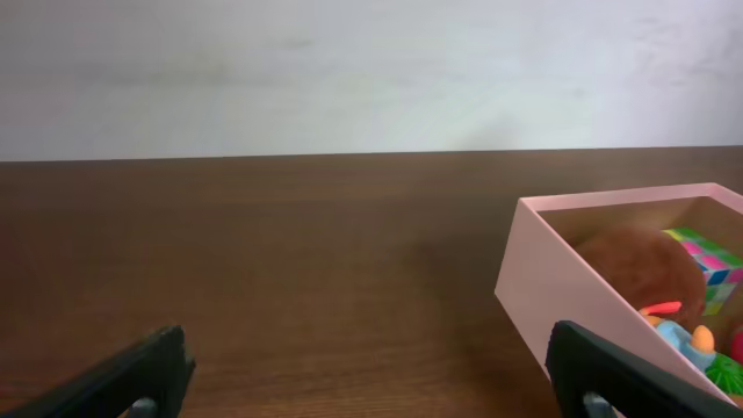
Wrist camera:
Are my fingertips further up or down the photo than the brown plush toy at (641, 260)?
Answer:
down
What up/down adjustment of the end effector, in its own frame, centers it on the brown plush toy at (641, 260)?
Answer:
0.085 m down
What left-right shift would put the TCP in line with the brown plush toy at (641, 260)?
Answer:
0.202 m right
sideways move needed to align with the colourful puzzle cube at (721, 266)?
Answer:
0.281 m right
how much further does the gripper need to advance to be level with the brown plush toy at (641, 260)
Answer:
approximately 0.164 m
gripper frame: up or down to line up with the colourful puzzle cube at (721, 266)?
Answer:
down
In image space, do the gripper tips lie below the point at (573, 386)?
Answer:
no
